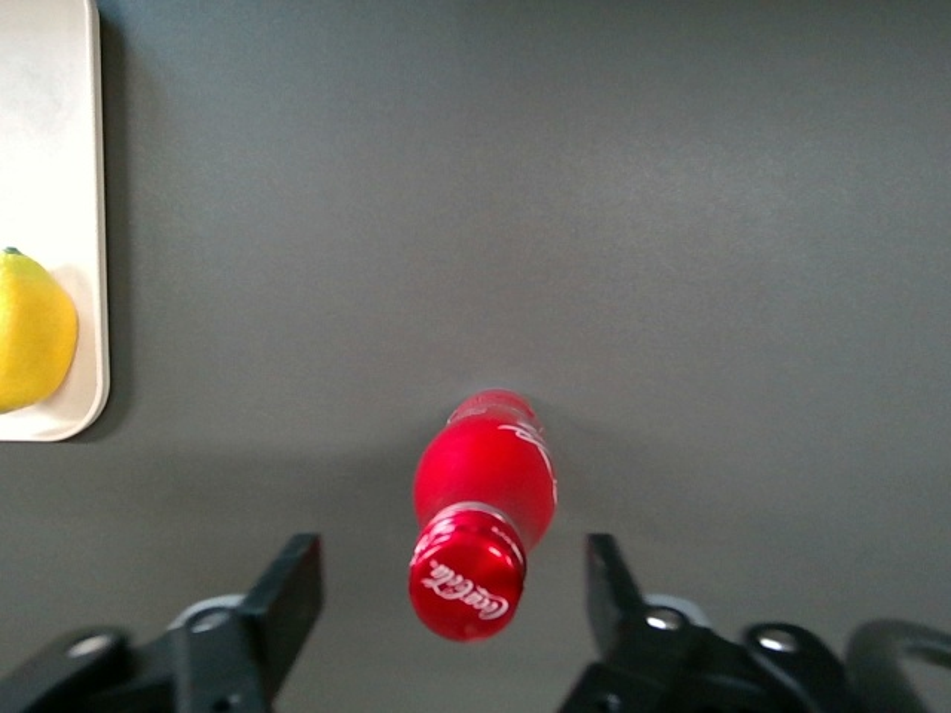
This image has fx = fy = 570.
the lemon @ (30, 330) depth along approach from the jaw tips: 13 cm
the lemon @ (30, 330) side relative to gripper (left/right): left
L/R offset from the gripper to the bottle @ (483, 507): right: 1 cm
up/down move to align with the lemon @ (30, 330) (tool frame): up: 5 cm
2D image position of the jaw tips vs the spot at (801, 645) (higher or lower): higher
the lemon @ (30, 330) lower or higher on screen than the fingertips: higher
